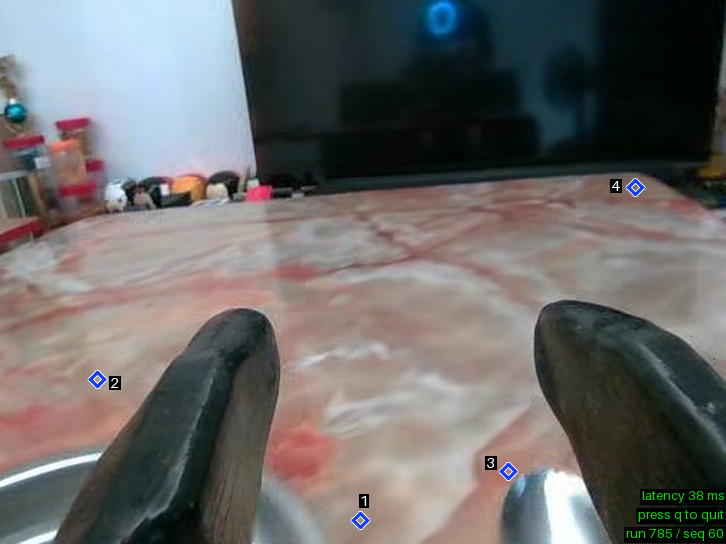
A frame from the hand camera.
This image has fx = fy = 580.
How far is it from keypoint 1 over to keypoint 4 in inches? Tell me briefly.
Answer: Straight line: 26.1 inches.
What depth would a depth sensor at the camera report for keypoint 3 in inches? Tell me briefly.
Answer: About 10.5 inches.
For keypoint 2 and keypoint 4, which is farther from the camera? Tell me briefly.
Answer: Farther: keypoint 4
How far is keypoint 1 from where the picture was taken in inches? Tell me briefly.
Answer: Its depth is about 9.7 inches.
